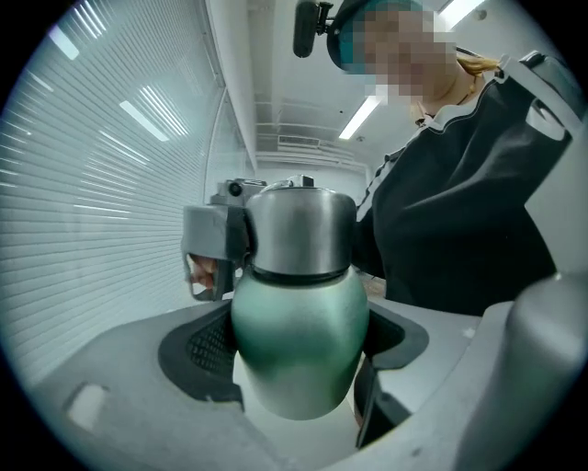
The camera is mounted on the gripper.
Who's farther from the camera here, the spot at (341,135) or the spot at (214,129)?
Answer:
The spot at (341,135)
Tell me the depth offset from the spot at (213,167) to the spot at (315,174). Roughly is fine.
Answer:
Approximately 2.5 meters
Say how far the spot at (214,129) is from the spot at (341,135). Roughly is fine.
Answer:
Approximately 2.2 meters
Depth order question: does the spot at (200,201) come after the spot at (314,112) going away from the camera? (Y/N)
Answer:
N
